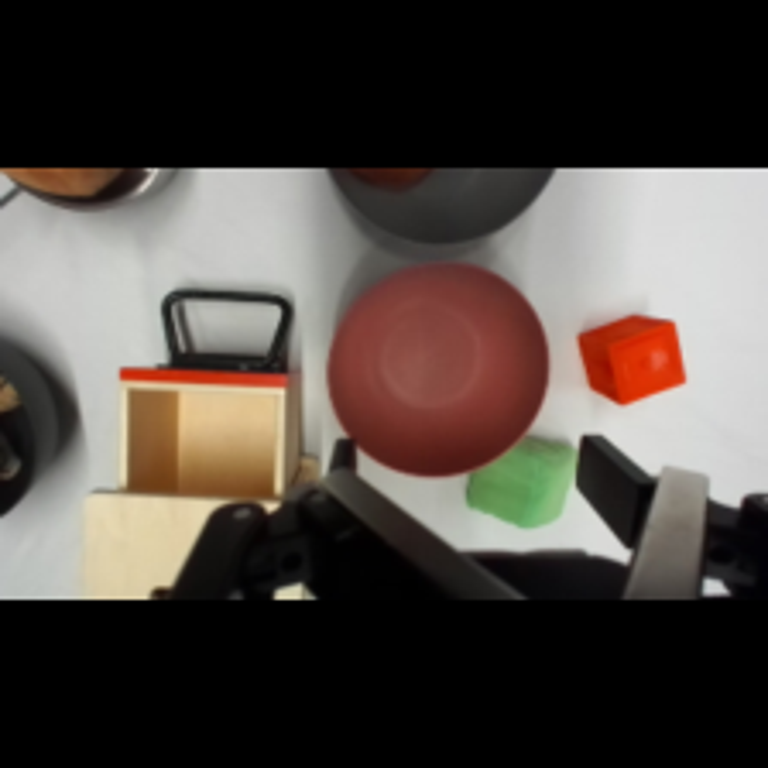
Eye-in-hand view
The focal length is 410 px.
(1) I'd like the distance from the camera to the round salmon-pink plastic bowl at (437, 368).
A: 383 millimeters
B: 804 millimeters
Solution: A
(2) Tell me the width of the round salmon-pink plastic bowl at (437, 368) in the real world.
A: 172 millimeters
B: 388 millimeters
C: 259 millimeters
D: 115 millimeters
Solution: A
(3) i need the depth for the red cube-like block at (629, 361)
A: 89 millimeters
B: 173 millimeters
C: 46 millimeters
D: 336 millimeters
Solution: D
